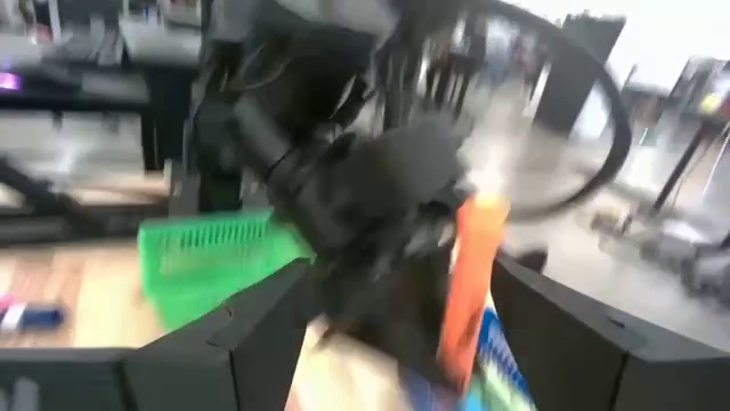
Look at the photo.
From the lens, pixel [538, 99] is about 4.603 metres away.
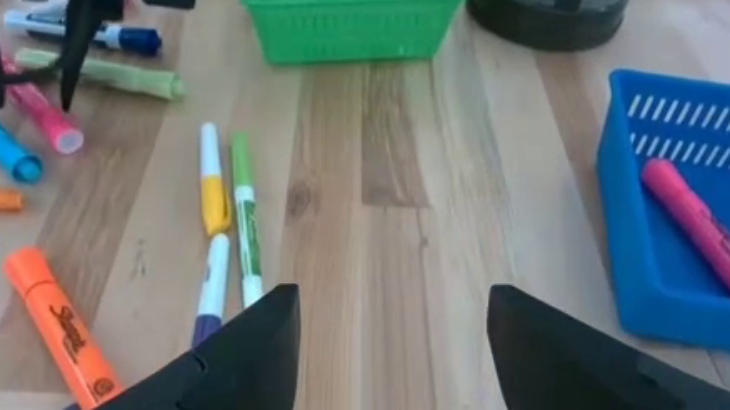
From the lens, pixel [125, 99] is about 0.362 metres away.
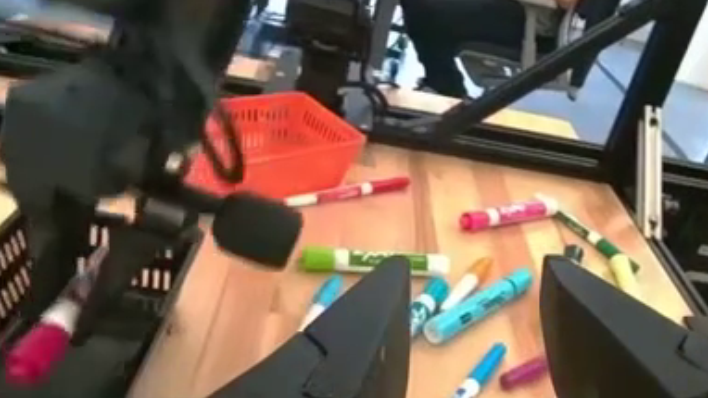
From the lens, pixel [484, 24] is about 2.140 metres away.
